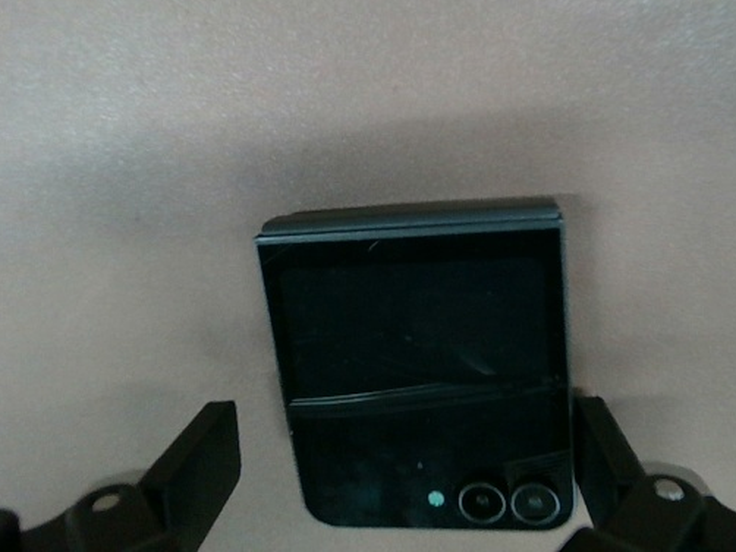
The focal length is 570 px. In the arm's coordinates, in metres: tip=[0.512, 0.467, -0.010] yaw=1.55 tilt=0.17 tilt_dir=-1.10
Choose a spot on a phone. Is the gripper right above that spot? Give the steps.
Phone: pixel (418, 355)
Spot straight below the gripper: (406, 409)
Offset right in the picture ≈ 0.009 m
Offset up in the picture ≈ 0.030 m
Picture right, in the arm's axes = (cos(yaw), sin(yaw)) = (cos(1.55), sin(1.55)) = (0.021, 1.000)
Picture up, in the arm's axes = (-sin(yaw), cos(yaw)) = (-1.000, 0.021)
Move = offset right * picture right + offset up * picture up = 0.009 * (0.021, 1.000) + 0.030 * (-1.000, 0.021) = (-0.030, 0.010) m
Goal = tip + move = (0.512, 0.467) + (-0.030, 0.010) = (0.482, 0.477) m
Length of the move = sqrt((-0.030)^2 + 0.010^2) = 0.032 m
Lined up (within 0.02 m)? 0.032 >= 0.02, so no
